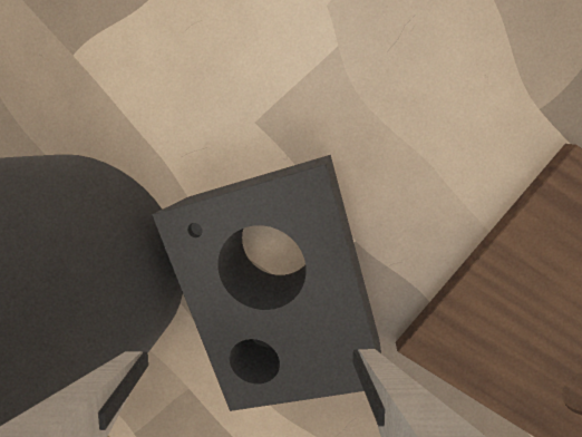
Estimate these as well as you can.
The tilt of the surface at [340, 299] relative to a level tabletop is 0 degrees.
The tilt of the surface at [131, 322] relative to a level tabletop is 88 degrees.
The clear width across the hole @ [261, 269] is 4.1 cm.
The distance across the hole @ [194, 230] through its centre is 0.7 cm.
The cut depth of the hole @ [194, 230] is 0.4 cm.
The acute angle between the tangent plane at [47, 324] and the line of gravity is 1 degree.
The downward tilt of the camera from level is 74 degrees.
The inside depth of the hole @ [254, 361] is 3.4 cm.
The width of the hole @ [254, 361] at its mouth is 2.5 cm.
